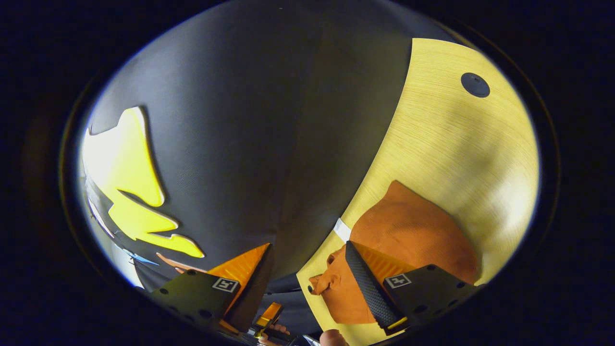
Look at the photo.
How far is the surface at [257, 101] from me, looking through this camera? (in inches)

Around 6.0 inches.

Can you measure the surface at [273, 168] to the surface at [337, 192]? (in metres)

Straight line: 0.162 metres.

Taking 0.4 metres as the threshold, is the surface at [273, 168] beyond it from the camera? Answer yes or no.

no

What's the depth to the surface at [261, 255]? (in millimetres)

Depth: 114 millimetres.

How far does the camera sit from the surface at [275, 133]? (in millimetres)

Looks like 183 millimetres.

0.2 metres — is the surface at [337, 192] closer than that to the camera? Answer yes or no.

no

